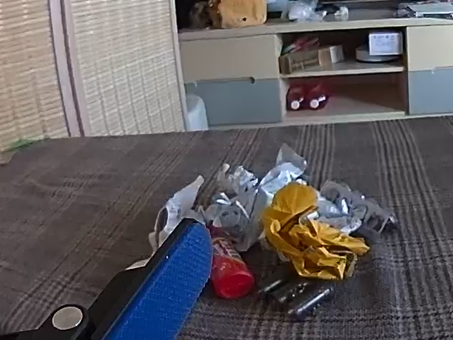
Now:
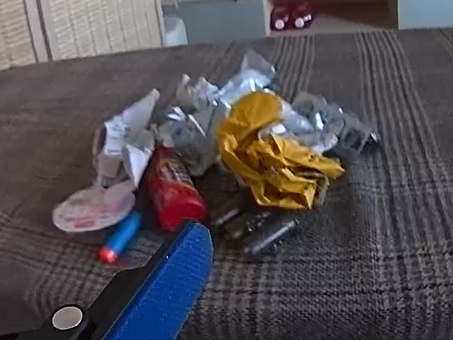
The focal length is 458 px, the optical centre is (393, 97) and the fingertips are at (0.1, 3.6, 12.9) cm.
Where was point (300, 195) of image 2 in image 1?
[333, 268]
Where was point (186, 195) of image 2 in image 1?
[237, 268]
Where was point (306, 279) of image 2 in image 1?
[340, 334]
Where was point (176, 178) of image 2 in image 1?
[227, 253]
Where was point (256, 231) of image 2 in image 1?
[298, 297]
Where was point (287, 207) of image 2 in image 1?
[323, 278]
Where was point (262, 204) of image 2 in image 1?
[303, 276]
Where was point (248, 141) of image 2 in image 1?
[290, 224]
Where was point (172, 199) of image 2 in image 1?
[225, 271]
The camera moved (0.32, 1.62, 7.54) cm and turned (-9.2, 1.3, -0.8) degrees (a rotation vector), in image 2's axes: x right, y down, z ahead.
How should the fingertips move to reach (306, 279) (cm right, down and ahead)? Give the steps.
In image 1: (340, 334)
Lens distortion: too large to triangulate
Depth by eye ≈ 25.5 cm
Right of the camera ≈ -5.2 cm
Down from the camera ≈ 10.9 cm
Offset = (right, down, depth) - fingertips = (-5.2, 10.9, 25.5) - (0.1, 3.6, 12.9) = (-5.3, 7.3, 12.6) cm
Would closing now pinch that exact spot? no
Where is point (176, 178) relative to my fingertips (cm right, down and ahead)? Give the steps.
In image 1: (227, 253)
Lens distortion: too large to triangulate
Depth by eye ≈ 30.4 cm
Right of the camera ≈ -15.9 cm
Down from the camera ≈ 5.9 cm
Offset = (right, down, depth) - fingertips = (-15.9, 5.9, 30.4) - (0.1, 3.6, 12.9) = (-16.0, 2.3, 17.5) cm
Would closing now pinch that exact spot? no
